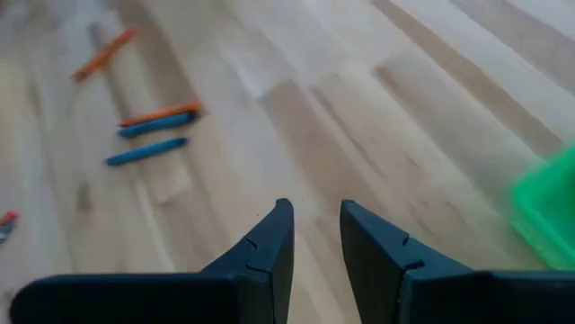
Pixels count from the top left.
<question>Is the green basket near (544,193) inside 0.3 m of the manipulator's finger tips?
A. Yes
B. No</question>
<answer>A. Yes</answer>
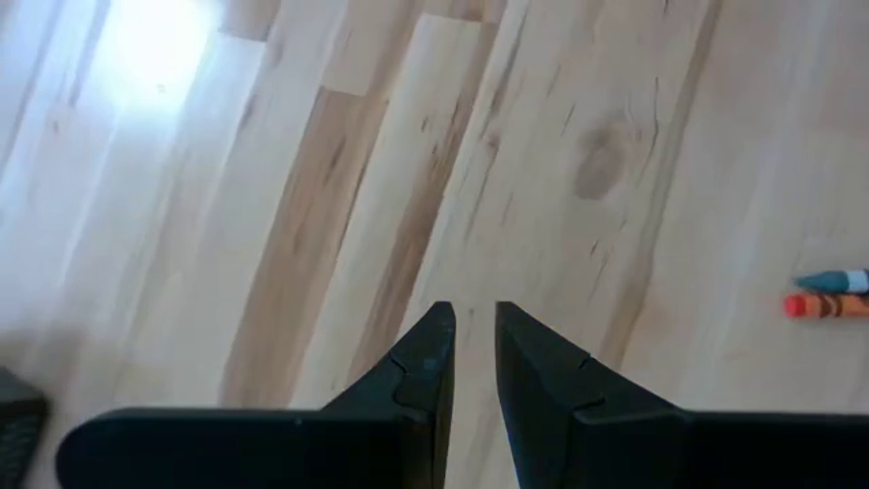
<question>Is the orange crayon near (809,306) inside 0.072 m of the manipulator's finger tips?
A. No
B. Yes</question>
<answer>A. No</answer>
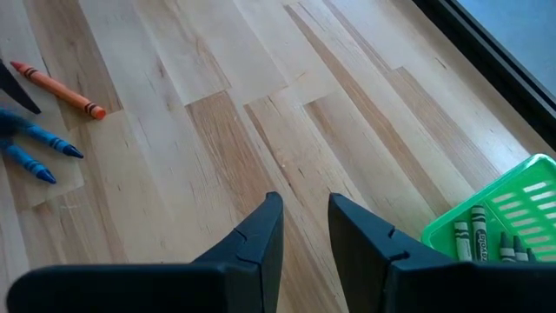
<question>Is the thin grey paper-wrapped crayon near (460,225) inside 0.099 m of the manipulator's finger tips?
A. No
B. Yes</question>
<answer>A. No</answer>
